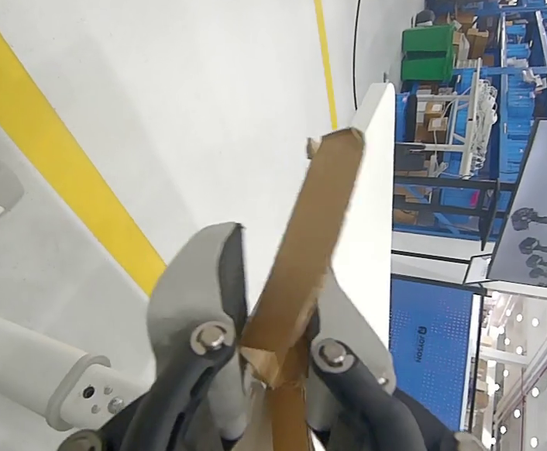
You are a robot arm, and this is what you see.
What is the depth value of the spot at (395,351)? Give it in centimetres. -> Roughly 364.3 centimetres from the viewpoint.
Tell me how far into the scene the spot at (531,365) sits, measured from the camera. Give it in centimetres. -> 560.2 centimetres or so.
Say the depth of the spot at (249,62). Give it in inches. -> Maybe 50.9 inches.
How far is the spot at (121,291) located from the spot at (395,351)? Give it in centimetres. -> About 339.7 centimetres apart.
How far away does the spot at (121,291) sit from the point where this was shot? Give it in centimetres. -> Roughly 86.3 centimetres from the viewpoint.
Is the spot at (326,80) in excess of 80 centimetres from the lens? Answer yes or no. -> Yes.
